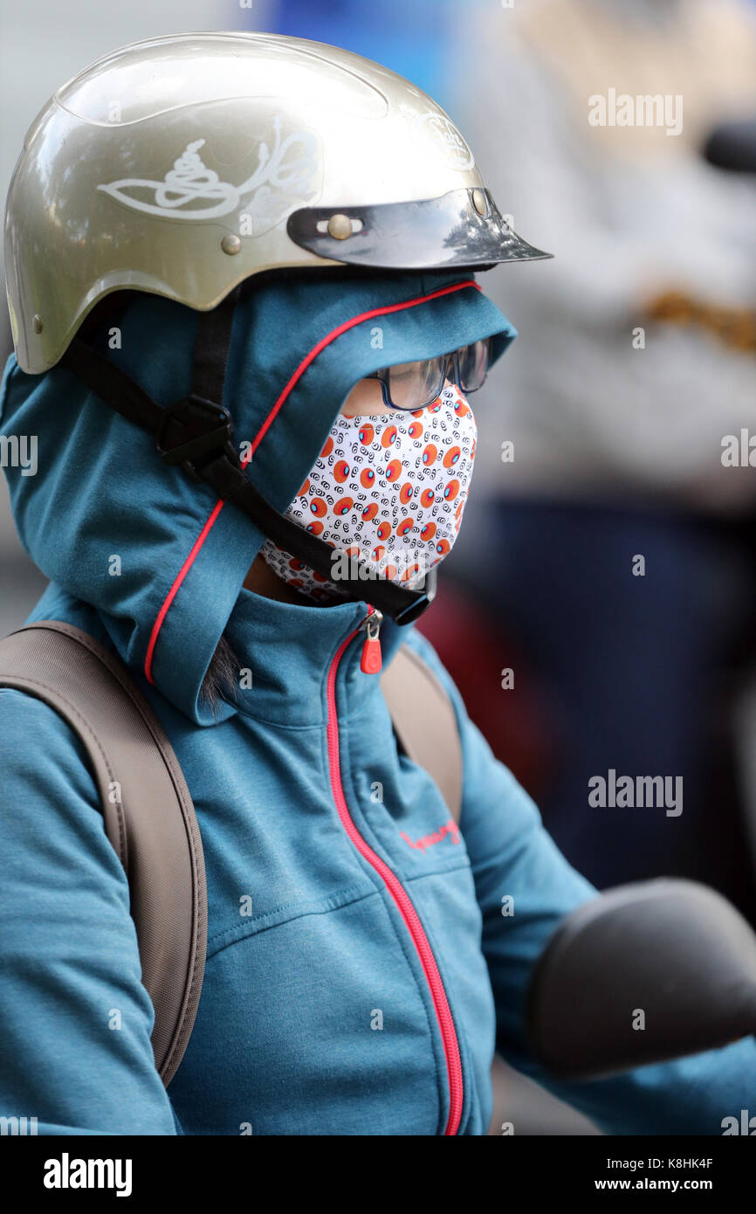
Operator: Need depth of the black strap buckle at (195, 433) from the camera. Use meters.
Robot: 0.992 m
